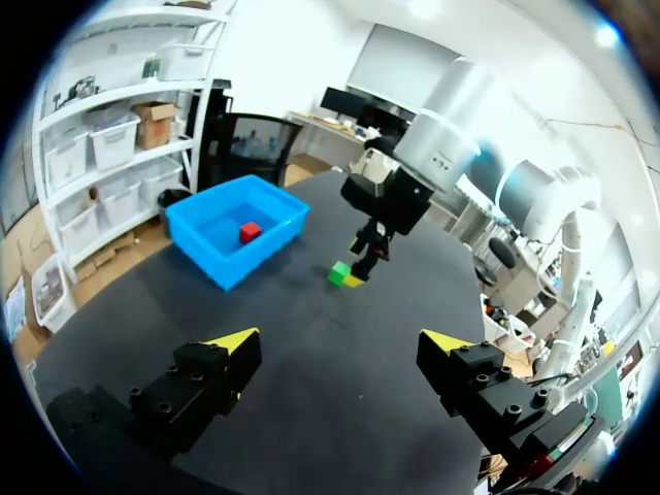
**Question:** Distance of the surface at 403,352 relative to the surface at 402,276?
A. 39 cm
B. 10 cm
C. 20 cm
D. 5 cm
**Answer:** C. 20 cm

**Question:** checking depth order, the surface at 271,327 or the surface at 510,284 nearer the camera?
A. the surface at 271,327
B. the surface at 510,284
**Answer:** A. the surface at 271,327

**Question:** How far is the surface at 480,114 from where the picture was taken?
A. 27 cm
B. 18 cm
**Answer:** B. 18 cm

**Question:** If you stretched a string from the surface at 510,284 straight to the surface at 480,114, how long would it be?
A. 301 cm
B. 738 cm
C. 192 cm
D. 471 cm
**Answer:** C. 192 cm

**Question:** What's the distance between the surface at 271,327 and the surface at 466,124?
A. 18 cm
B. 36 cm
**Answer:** B. 36 cm

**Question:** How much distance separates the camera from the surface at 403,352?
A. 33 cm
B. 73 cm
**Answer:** A. 33 cm

